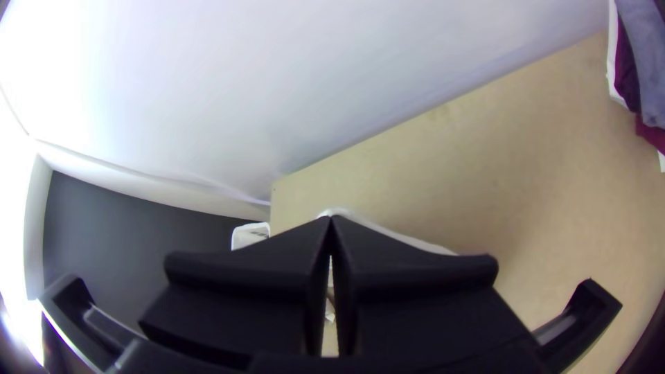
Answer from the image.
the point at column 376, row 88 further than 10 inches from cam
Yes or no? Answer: yes
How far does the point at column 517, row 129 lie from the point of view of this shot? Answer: It's 10.6 inches away.
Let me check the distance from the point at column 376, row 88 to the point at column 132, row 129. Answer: About 26.1 inches apart.
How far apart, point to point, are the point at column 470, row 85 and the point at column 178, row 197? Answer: My estimate is 53.9 inches.
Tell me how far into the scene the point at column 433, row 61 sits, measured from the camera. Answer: About 14.2 inches from the camera.
